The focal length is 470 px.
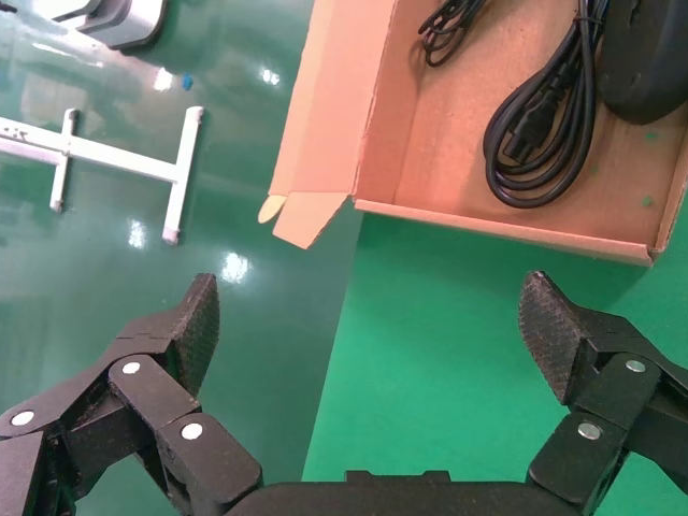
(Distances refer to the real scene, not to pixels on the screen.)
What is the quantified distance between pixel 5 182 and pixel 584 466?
102.07 inches

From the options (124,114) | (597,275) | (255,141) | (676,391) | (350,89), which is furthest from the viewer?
(124,114)

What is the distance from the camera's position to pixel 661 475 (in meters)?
0.237

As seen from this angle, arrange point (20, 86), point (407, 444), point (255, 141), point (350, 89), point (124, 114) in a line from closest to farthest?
point (407, 444) < point (350, 89) < point (255, 141) < point (124, 114) < point (20, 86)

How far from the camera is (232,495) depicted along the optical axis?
72 mm

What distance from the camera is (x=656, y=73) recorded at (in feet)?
0.744

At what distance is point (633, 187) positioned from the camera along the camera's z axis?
0.844 feet

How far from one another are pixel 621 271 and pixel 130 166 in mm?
1591

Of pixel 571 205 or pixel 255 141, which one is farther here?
pixel 255 141

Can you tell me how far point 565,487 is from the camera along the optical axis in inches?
2.83

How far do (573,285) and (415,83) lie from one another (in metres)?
0.177

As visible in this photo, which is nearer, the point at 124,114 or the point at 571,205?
the point at 571,205

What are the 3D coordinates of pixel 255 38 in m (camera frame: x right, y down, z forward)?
(-0.250, -0.619, 1.317)

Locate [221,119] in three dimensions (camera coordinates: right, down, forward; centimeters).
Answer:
(-35.7, -40.4, 136.7)

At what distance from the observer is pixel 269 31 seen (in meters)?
1.291

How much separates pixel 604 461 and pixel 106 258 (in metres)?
1.756

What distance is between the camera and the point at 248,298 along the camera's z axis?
1.282 metres

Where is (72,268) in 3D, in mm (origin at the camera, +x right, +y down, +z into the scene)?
(-1018, 38, 1736)

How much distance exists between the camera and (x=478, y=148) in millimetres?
317

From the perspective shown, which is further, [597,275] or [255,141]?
[255,141]

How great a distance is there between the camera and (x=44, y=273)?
1.852m

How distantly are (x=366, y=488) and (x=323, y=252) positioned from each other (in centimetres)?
109.2

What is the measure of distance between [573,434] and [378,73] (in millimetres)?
272
